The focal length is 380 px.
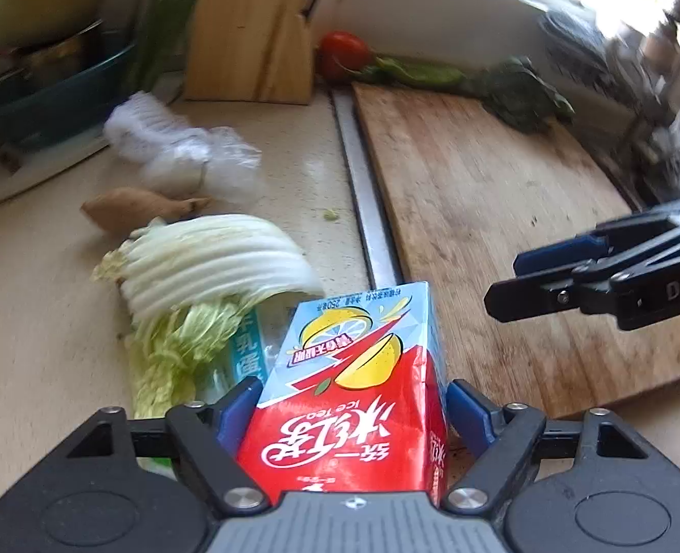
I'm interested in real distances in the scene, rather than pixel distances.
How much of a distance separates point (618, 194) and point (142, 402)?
1.672ft

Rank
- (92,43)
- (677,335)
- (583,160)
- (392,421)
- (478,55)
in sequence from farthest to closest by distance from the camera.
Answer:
1. (478,55)
2. (583,160)
3. (92,43)
4. (677,335)
5. (392,421)

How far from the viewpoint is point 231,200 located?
28.2cm

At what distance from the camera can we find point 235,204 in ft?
0.95

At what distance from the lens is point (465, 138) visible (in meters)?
0.37

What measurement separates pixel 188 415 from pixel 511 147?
408 mm

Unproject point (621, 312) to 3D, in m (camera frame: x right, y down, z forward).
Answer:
(0.109, 0.013, 0.118)

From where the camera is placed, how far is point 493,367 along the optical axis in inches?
8.55

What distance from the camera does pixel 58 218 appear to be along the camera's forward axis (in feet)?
0.89

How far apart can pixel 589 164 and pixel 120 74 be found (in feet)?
1.82

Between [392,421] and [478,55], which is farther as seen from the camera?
[478,55]

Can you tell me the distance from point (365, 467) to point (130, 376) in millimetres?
170

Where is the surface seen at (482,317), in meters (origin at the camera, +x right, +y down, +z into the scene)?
(0.093, 0.027, 0.238)

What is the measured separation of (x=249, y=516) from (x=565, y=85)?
23.41 inches

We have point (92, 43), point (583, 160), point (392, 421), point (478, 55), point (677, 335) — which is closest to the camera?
point (392, 421)

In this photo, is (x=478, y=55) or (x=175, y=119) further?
(x=478, y=55)

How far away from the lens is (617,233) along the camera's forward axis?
16.0cm

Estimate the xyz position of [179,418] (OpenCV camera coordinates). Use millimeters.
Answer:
(-40, 35, 84)

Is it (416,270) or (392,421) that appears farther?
(416,270)

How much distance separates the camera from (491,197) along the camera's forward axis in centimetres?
31.7

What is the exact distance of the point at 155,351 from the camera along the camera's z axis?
0.609 feet

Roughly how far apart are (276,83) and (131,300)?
30.1cm

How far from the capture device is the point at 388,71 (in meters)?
0.40
